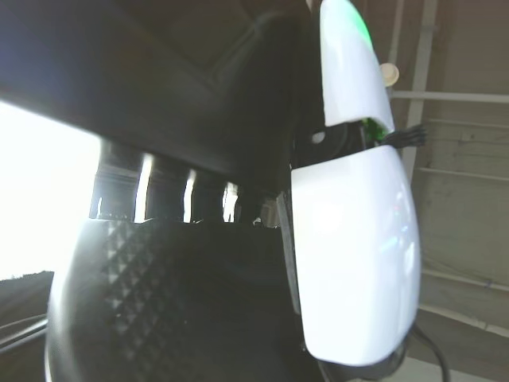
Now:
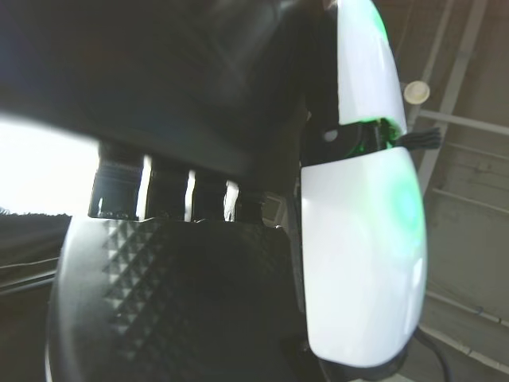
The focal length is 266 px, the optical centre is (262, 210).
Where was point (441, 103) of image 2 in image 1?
[413, 81]
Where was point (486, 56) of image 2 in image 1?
[449, 27]
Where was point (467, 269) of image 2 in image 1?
[468, 242]
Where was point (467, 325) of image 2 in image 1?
[478, 299]
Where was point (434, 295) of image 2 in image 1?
[440, 275]
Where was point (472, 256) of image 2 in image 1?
[471, 229]
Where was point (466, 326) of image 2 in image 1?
[478, 300]
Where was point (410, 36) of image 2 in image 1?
[371, 20]
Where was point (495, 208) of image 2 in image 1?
[485, 177]
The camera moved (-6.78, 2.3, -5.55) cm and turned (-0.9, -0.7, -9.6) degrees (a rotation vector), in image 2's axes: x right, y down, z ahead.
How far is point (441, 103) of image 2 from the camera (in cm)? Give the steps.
In image 1: (413, 81)
Lens distortion: small
With the camera's turn undone = (413, 81) rotated by (0.9, 0.7, 9.6) degrees = (439, 103)
Parallax in x = 439 - 441 = -2 px, too small to triangulate
Estimated depth ~ 217.3 cm
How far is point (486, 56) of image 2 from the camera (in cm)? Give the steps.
In image 1: (449, 27)
Lens distortion: too large to triangulate
Estimated depth ~ 236.7 cm
